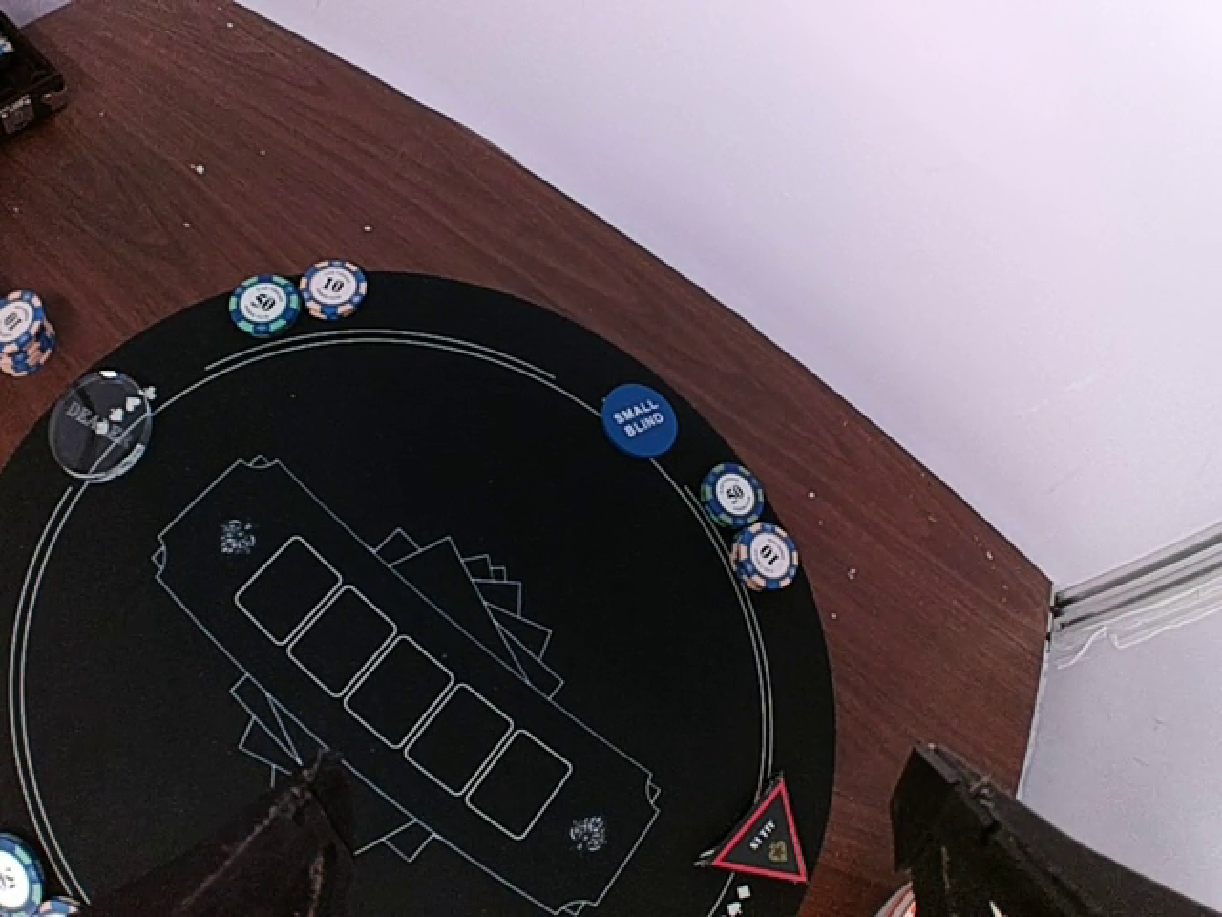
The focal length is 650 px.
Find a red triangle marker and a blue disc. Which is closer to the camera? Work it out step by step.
Red triangle marker: at (762, 841), depth ≈ 29.0 cm
Blue disc: at (634, 419), depth ≈ 38.6 cm
Compare the depths: 29.0 < 38.6
Answer: red triangle marker
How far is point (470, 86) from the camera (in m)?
0.437
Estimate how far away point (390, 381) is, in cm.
34.0
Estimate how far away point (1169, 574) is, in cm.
40.7
